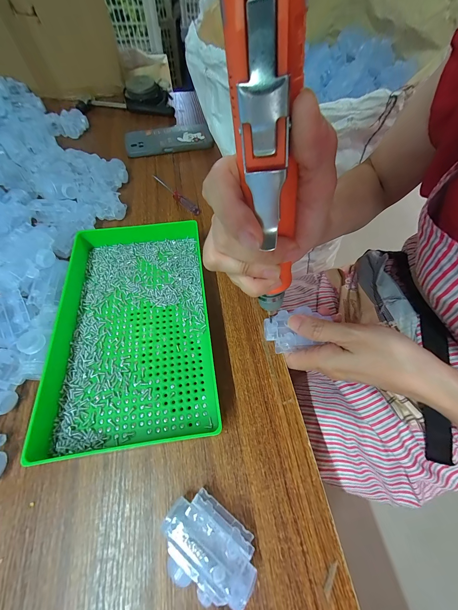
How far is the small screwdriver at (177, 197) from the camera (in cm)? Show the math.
Edges: (153, 177), (200, 213)
Physical size across the line of sight ≈ 9.7 cm
Size in the image = √((200 − 153)² + (213 − 177)²) = 59 px
Focal length ≈ 240 px
Distance from the camera = focal length × physical size ÷ size in the image = 240 × 9.7 ÷ 59 = 39.5 cm
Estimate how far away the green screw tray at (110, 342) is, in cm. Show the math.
Edges: (121, 227), (121, 449)
Physical size across the line of sight ≈ 23.8 cm
Size in the image = 449 − 227 = 222 px
Distance from the camera = focal length × physical size ÷ size in the image = 240 × 23.8 ÷ 222 = 25.7 cm
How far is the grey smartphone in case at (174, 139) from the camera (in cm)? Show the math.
Edges: (124, 146), (211, 135)
Physical size across the line of sight ≈ 17.3 cm
Size in the image = √((211 − 124)² + (146 − 135)²) = 88 px
Distance from the camera = focal length × physical size ÷ size in the image = 240 × 17.3 ÷ 88 = 47.2 cm
